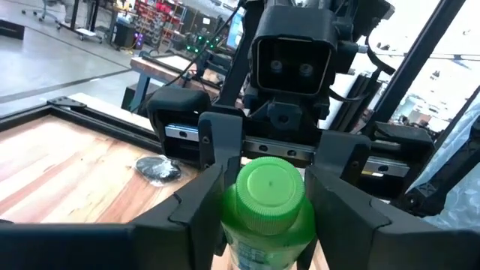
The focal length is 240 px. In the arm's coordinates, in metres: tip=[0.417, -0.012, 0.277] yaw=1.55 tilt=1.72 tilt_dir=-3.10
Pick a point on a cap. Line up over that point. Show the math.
Cap: at (271, 187)
Going straight down, the gripper lands at: (233, 246)
Error right in the picture ≈ -0.003 m
Error up in the picture ≈ -0.028 m (measured in the arm's xy plane; from this camera angle, the point appears above the landing spot)
Picture right, in the arm's axes = (cos(yaw), sin(yaw)) = (cos(1.55), sin(1.55)) = (0.021, 1.000)
Picture up, in the arm's axes = (-sin(yaw), cos(yaw)) = (-1.000, 0.021)
Move = error right × picture right + error up × picture up = -0.003 × (0.021, 1.000) + (-0.028) × (-1.000, 0.021) = (0.028, -0.004) m
New position = tip + move = (0.417, -0.012) + (0.028, -0.004) = (0.445, -0.016) m
Distance to move = √(0.028² + (-0.004)²) = 0.028 m
Lined up before the move (within 0.02 m)? 0.028 ≥ 0.02, so no
